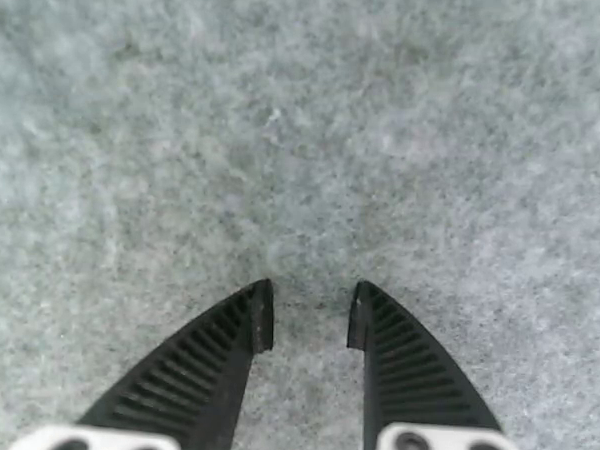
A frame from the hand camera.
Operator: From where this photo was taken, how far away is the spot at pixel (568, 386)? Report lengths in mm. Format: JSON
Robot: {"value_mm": 125}
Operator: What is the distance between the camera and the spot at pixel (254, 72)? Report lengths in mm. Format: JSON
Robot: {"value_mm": 98}
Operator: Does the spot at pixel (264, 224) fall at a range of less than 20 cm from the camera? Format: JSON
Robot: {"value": true}
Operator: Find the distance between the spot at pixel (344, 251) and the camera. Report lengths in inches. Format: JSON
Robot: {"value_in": 4.4}
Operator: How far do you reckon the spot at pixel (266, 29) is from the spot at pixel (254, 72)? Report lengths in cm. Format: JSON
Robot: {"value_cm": 0.9}
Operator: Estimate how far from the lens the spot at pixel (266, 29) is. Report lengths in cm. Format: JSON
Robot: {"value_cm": 9.6}
